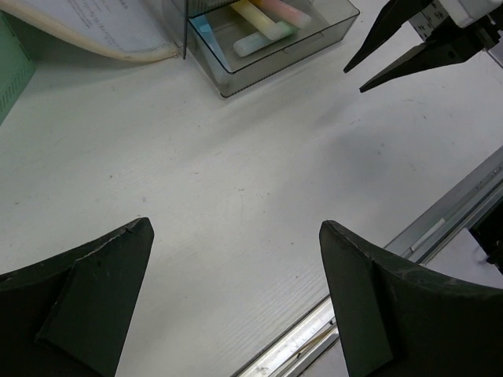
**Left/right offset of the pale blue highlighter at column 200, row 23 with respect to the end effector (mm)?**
left 58

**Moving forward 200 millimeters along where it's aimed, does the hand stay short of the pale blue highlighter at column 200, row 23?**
Yes

